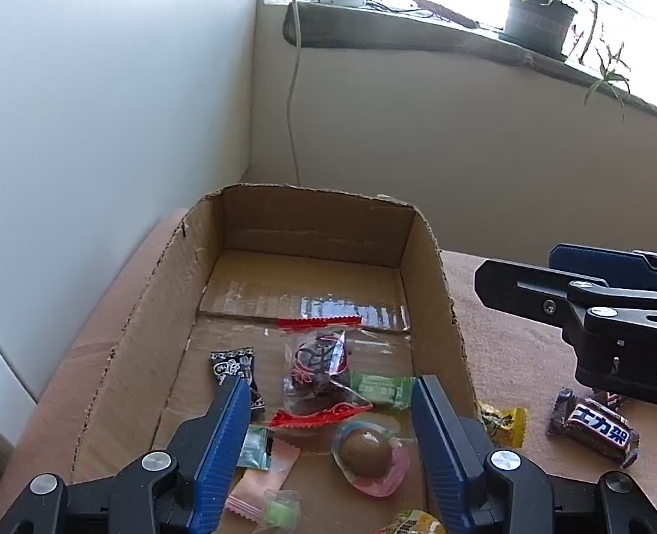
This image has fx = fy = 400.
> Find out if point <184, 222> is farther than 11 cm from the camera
yep
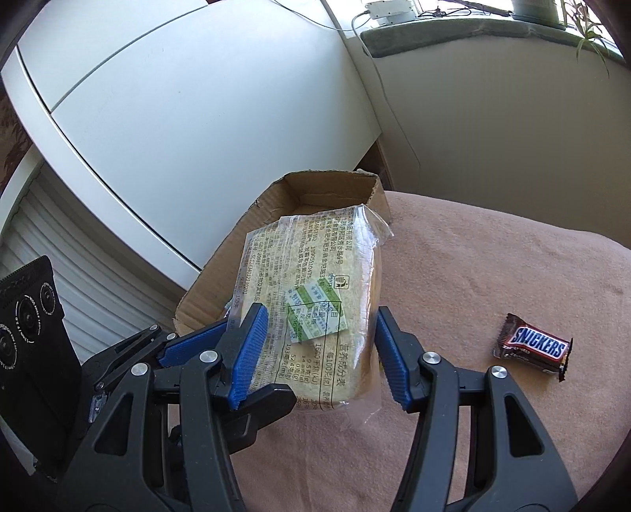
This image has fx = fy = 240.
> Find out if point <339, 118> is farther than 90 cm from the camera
nope
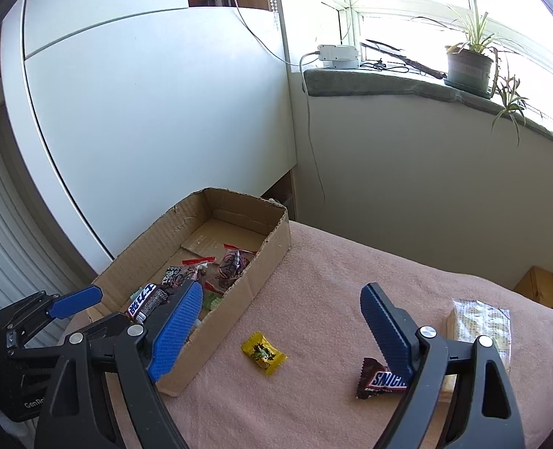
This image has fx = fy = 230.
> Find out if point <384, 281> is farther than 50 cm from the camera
nope
